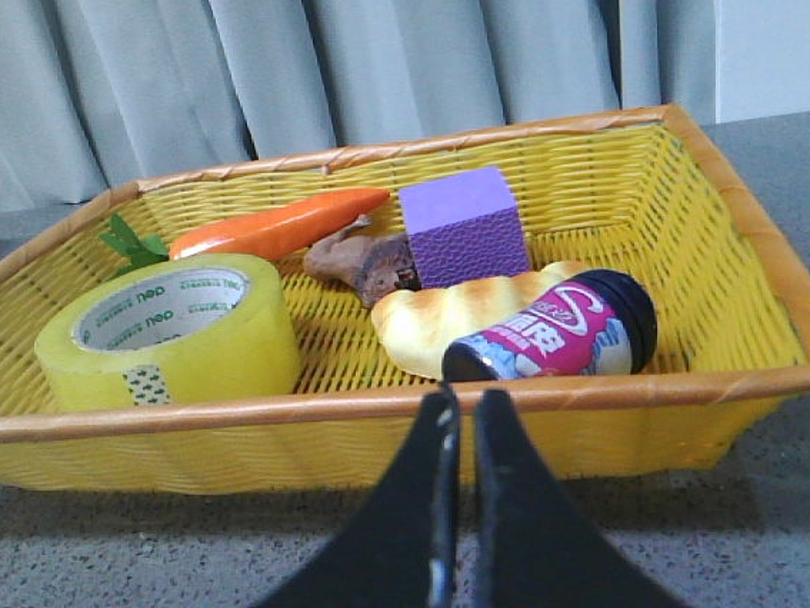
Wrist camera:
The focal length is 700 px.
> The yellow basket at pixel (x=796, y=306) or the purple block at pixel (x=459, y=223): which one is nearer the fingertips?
yellow basket
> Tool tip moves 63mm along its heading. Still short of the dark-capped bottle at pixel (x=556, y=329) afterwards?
yes
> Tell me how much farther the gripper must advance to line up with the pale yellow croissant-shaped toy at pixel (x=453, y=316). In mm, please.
185
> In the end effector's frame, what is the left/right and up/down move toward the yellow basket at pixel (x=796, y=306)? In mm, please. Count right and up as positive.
(108, -24)
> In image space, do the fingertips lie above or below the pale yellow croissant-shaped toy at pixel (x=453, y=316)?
below
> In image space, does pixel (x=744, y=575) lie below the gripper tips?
yes
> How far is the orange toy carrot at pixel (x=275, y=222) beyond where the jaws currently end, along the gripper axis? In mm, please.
329
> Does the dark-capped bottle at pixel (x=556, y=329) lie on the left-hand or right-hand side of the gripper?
right
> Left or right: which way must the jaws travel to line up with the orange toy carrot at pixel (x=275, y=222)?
left
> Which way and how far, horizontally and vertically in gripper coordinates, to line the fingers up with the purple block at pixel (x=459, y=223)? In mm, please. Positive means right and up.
(3, -42)
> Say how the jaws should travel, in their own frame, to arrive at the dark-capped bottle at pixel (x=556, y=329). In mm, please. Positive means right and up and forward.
(39, -52, 142)
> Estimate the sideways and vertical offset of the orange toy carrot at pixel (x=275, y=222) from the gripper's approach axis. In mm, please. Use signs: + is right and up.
(-113, -70)
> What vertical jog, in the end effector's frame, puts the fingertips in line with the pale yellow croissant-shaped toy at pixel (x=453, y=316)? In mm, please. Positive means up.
-68
